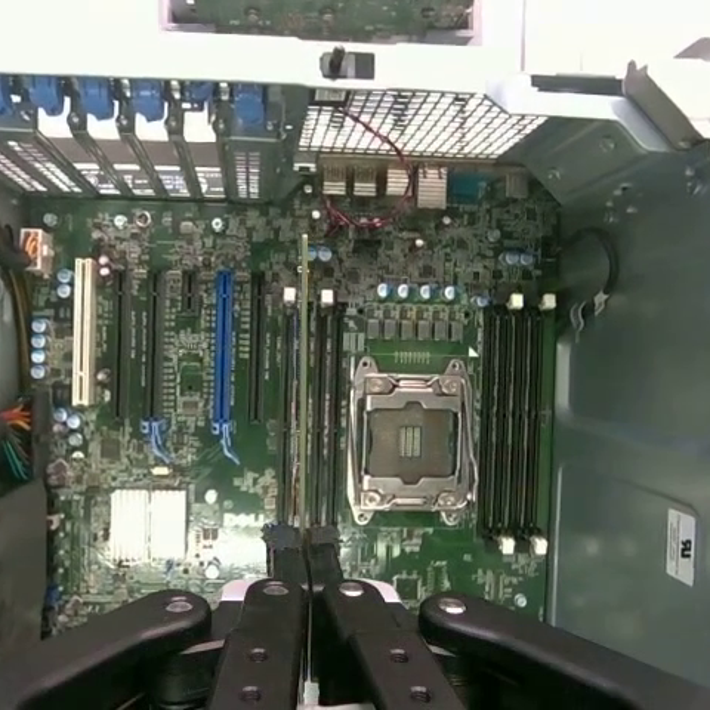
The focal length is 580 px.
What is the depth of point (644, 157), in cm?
23.6
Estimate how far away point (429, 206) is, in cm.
32.8
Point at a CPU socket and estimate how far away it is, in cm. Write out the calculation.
Location: (411, 457)
Endpoints: (411, 374), (411, 511)
Span in pixels = 511 - 374 = 137 px
Actual span: about 8.3 cm
Distance from the camera = focal length * actual span / span in pixels = 580 * 8.3 / 137 = 35.1 cm
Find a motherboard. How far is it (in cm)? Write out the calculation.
Location: (184, 318)
Endpoints: (53, 411), (551, 394)
Span in pixels = sqrt((551 - 53)^2 + (411 - 394)^2) = 498 px
Actual span: about 30.5 cm
Distance from the camera = focal length * actual span / span in pixels = 580 * 30.5 / 498 = 35.5 cm
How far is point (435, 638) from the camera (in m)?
0.097
